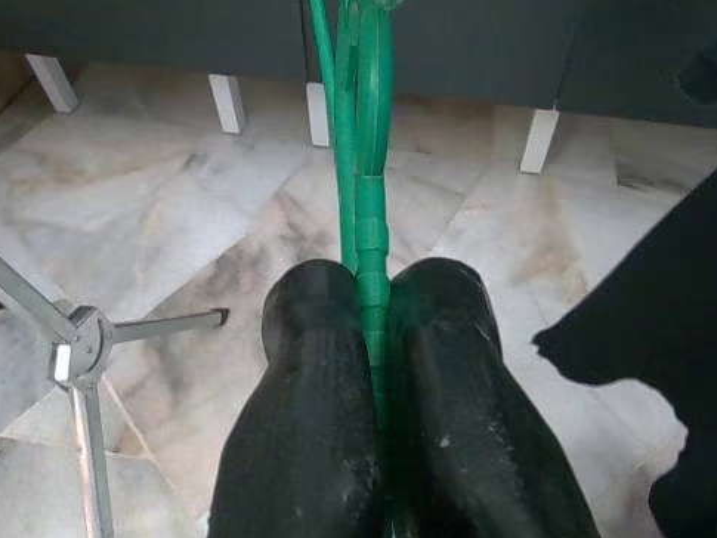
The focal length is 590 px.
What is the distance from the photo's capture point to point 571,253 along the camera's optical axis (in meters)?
0.95

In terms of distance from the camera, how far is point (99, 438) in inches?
23.15

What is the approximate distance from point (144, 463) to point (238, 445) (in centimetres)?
79.7

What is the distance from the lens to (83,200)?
104.9 centimetres

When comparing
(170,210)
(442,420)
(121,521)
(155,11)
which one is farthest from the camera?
(170,210)

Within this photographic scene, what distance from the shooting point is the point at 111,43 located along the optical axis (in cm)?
92.9

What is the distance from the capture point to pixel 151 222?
1014 mm

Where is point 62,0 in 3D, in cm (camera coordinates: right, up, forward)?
(-45.6, 41.4, 88.1)

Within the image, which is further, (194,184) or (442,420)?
(194,184)

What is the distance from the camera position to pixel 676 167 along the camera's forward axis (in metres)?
1.04

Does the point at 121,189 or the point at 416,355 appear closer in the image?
the point at 416,355

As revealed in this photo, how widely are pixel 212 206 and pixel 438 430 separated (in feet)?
3.32

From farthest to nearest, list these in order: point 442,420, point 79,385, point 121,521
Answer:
point 121,521
point 79,385
point 442,420

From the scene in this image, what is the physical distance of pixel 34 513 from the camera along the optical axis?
0.74 metres

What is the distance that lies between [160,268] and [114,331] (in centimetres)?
36.1

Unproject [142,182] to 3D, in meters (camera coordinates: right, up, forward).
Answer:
(-0.398, 0.159, 1.069)

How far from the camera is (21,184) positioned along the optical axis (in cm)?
107.6

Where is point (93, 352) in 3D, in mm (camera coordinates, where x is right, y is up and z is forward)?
(-257, -81, 558)

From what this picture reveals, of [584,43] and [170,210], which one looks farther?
[170,210]

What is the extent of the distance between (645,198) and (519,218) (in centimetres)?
21.2

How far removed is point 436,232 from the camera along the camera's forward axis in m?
0.98

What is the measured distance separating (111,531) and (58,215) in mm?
626

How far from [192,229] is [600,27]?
2.224 feet
